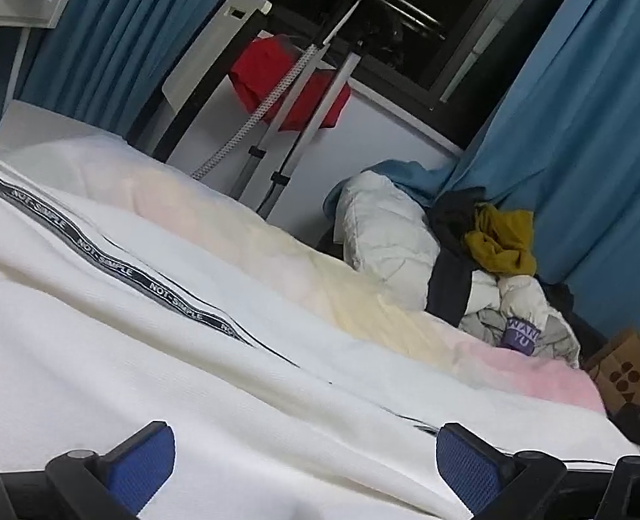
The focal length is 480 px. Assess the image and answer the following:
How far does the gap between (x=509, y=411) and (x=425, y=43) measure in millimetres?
1518

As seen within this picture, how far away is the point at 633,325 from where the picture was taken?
5.896ft

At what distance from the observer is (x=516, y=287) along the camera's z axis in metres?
1.23

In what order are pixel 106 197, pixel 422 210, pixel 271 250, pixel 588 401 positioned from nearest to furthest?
pixel 106 197, pixel 271 250, pixel 588 401, pixel 422 210

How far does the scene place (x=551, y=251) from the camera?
5.580 feet

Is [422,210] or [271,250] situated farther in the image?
[422,210]

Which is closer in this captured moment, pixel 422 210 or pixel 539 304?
pixel 539 304

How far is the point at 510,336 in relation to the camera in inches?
46.74

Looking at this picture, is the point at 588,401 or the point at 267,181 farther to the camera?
the point at 267,181

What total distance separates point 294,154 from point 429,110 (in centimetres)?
62.6

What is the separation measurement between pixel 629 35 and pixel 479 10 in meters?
0.59

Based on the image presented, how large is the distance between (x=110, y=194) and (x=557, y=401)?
66.2 cm

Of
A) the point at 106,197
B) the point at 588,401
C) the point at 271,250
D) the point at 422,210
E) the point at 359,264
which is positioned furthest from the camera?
the point at 422,210

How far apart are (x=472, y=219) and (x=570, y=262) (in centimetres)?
62.9

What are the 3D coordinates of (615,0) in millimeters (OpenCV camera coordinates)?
(1074, -988, 1323)

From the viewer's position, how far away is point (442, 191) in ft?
4.83

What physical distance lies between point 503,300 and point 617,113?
0.93 m

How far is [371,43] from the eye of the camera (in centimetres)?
120.9

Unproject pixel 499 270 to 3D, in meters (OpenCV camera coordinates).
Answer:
(0.496, 0.021, 1.268)

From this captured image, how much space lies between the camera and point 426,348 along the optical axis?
1.998 feet

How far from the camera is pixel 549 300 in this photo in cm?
143.7

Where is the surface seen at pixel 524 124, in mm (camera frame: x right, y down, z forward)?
(691, -475, 1489)

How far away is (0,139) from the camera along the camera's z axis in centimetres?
93.3
